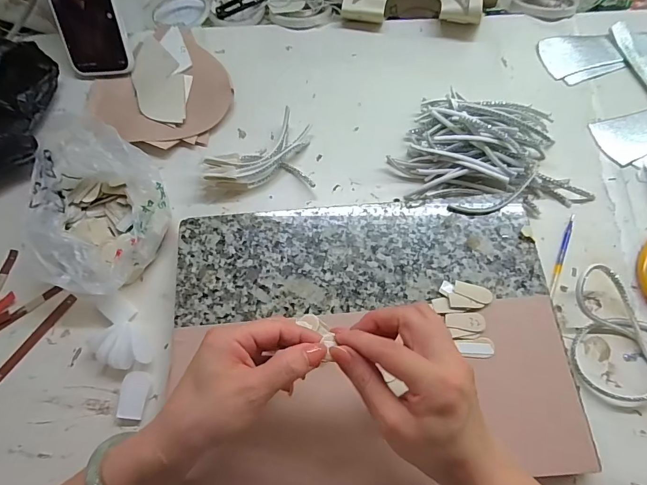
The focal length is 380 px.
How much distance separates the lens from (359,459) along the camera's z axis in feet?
1.041

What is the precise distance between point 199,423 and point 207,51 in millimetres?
485

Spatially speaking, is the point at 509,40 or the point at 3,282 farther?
the point at 509,40

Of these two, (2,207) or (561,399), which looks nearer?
(561,399)

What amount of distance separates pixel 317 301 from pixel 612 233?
1.134ft

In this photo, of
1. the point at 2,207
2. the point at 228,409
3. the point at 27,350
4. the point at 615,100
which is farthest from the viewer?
the point at 615,100

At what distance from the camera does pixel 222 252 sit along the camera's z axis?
0.399 m

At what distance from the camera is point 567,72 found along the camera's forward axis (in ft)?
1.704

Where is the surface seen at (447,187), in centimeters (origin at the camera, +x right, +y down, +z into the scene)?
(14.7, -6.3, 44.9)

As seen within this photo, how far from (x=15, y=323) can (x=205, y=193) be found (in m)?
0.243

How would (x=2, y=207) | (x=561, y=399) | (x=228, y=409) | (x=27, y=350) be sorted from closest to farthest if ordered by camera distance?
(x=228, y=409) < (x=561, y=399) < (x=27, y=350) < (x=2, y=207)

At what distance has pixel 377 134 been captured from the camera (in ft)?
1.589

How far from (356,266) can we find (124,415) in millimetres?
271

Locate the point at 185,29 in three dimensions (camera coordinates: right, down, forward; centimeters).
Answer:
(-19.3, -29.5, 55.1)

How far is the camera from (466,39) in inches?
21.55

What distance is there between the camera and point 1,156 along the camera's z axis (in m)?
0.459

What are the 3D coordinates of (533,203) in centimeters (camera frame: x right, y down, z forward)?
(24.2, -4.3, 43.3)

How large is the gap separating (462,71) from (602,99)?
0.601ft

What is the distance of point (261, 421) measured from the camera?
12.75 inches

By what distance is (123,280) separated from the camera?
0.389 meters

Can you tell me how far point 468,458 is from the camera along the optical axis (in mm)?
222

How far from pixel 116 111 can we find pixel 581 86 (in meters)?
0.608
